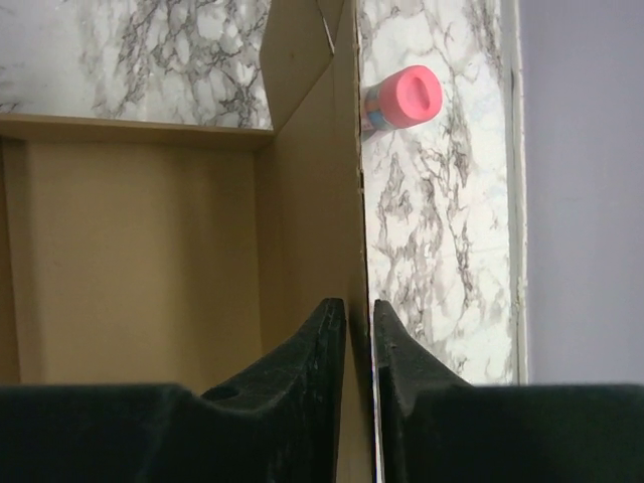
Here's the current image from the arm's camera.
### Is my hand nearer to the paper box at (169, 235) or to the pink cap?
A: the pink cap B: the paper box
A

